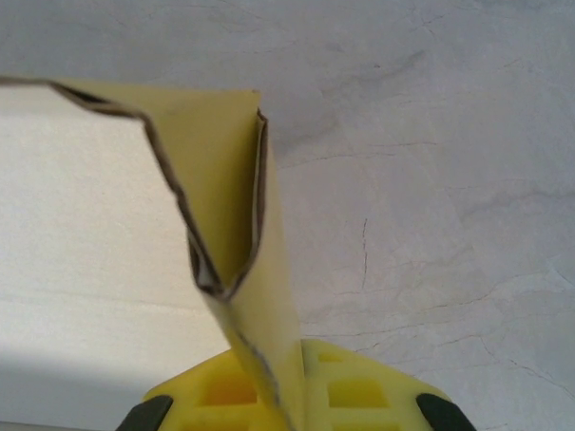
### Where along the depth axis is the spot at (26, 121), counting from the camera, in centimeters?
About 17.4 cm

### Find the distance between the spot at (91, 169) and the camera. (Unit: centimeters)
About 17.6 cm

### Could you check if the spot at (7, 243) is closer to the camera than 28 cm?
Yes

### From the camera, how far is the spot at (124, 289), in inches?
About 7.1 in

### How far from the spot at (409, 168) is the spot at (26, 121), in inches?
About 9.0 in

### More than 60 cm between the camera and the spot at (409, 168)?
No

